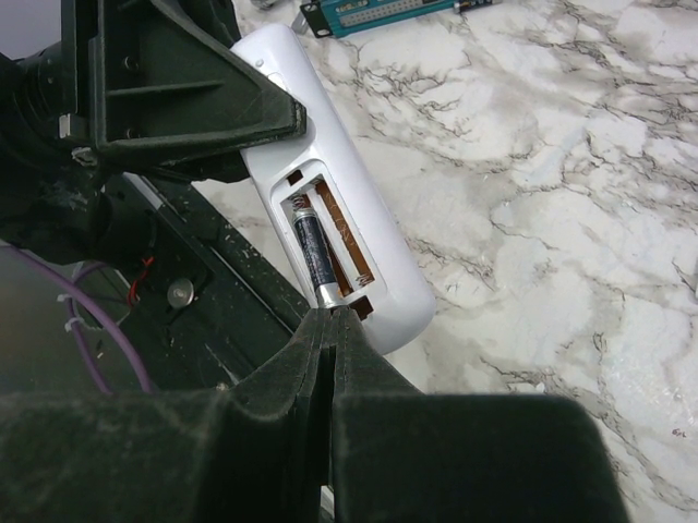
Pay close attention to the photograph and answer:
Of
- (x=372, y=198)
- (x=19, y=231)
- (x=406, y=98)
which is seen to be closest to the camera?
(x=372, y=198)

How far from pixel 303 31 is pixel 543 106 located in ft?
0.833

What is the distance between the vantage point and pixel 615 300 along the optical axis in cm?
29.7

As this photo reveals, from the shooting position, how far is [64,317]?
0.452m

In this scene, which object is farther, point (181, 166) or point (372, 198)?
point (181, 166)

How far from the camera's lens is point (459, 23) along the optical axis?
387mm

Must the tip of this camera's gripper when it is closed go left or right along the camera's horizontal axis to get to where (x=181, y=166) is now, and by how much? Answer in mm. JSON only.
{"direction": "left", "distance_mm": 74}

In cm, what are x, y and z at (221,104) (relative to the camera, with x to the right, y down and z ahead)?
(-5.0, -6.2, 16.4)

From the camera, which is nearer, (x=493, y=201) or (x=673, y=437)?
(x=673, y=437)

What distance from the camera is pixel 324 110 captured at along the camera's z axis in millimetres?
166

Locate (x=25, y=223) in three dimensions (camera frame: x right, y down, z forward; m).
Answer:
(-0.240, -0.029, 0.311)

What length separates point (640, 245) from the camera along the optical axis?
30.0 centimetres

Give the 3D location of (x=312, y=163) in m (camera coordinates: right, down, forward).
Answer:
(-0.015, -0.038, 0.161)

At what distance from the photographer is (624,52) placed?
13.16 inches

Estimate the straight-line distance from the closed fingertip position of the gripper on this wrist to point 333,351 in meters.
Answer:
0.048

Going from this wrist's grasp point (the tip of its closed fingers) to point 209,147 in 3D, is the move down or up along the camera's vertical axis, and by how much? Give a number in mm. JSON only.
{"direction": "up", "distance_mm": 66}

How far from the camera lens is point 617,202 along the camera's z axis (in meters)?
0.311

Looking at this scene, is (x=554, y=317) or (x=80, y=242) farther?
(x=80, y=242)

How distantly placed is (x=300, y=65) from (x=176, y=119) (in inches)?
2.16

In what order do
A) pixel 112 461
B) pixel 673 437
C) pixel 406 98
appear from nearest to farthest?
1. pixel 112 461
2. pixel 673 437
3. pixel 406 98

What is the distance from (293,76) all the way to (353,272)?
0.266 ft

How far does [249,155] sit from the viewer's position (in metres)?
0.171

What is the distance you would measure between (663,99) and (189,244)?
16.57 inches

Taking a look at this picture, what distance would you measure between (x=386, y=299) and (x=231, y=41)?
0.490 feet

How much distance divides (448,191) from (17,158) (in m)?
0.294

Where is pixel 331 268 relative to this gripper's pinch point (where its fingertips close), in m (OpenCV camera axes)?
(-0.002, -0.018, 0.008)

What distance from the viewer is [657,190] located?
0.304 m
